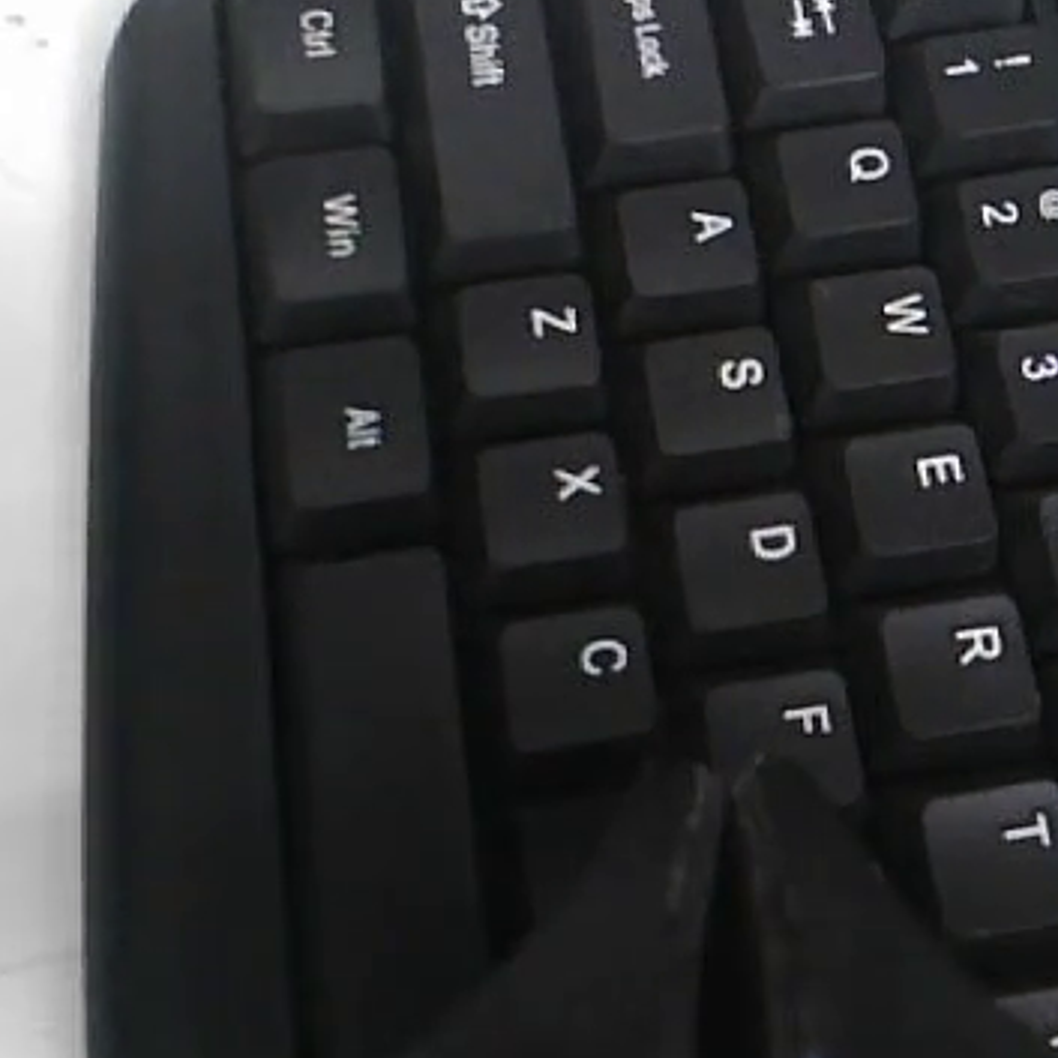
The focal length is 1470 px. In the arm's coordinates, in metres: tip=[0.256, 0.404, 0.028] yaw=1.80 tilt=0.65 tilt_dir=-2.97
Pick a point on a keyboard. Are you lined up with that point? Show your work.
Keyboard: pixel (804, 325)
Spot straight below the gripper: (706, 954)
Gap right in the image ≈ 0.009 m
Gap up in the image ≈ 0.067 m
Image right, in the arm's axes = (cos(yaw), sin(yaw)) = (cos(1.80), sin(1.80)) = (-0.227, 0.974)
Image up, in the arm's axes = (-sin(yaw), cos(yaw)) = (-0.974, -0.227)
Move = gap right × image right + gap up × image up = 0.009 × (-0.227, 0.974) + 0.067 × (-0.974, -0.227) = (-0.067, -0.006) m
Target = tip + move = (0.256, 0.404) + (-0.067, -0.006) = (0.189, 0.398) m
Length of the move = √((-0.067)² + (-0.006)²) = 0.067 m
Lined up (within 0.02 m)? 0.067 ≥ 0.02, so no
